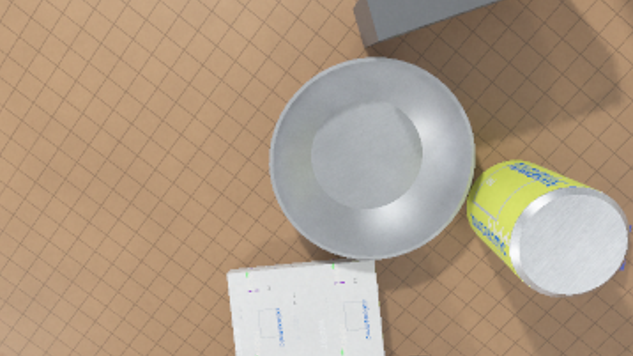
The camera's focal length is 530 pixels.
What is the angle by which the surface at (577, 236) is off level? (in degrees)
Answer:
0
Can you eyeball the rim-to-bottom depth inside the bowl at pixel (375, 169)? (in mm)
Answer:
36
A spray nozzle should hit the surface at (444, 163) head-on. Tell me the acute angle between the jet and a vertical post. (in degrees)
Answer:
47
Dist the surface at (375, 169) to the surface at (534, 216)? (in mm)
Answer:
138
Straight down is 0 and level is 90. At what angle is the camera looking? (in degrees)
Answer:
11
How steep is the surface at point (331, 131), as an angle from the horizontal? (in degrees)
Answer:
0
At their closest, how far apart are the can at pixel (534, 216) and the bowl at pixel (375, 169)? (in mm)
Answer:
13
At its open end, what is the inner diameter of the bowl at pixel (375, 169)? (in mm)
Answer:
148
